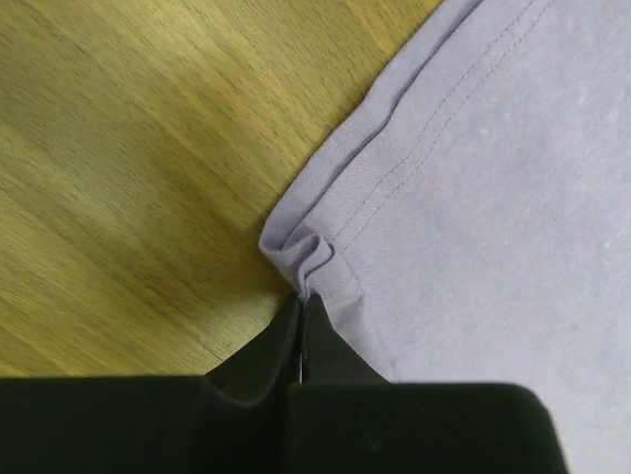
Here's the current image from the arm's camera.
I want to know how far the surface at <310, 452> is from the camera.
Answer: 2.9 centimetres
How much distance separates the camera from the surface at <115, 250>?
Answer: 13.6 centimetres
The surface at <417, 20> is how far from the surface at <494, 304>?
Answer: 11.5 centimetres
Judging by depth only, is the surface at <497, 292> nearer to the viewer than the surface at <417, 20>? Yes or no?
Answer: no
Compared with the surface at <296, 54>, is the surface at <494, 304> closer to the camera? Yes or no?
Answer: no
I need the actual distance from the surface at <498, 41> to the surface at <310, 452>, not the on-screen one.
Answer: 15.9 centimetres
